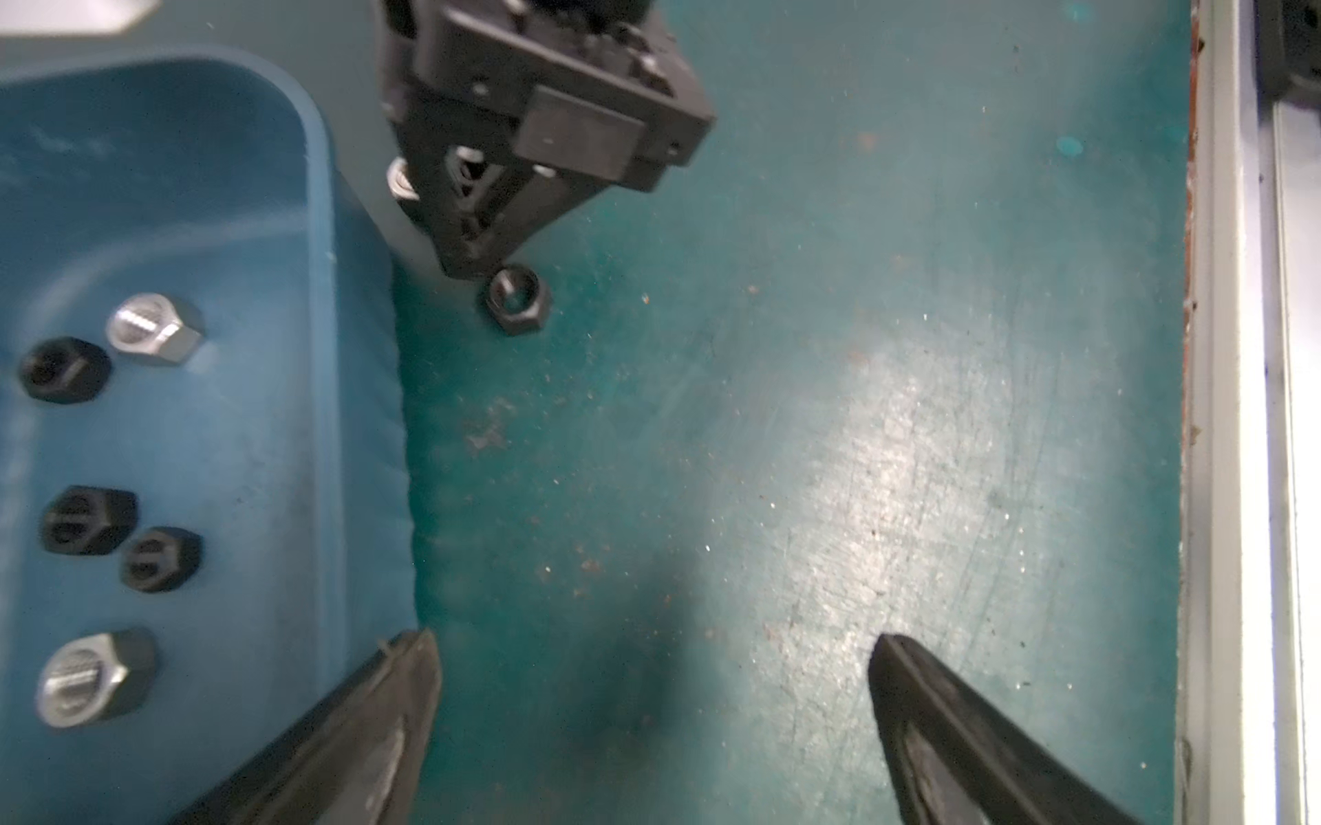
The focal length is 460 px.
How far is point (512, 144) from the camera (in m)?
0.111
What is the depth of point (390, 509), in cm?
13.9
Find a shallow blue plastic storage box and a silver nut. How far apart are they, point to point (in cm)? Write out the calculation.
Shallow blue plastic storage box: pixel (172, 184), depth ≈ 17.7 cm
Silver nut: pixel (153, 328), depth ≈ 17.2 cm
Gap in the image plane ≈ 5.3 cm
Depth gap = 17.7 − 17.2 = 0.5 cm
Distance = √(gap in the image plane² + depth gap²) = √(5.3² + 0.5²) = 5.3 cm
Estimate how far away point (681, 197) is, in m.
0.203
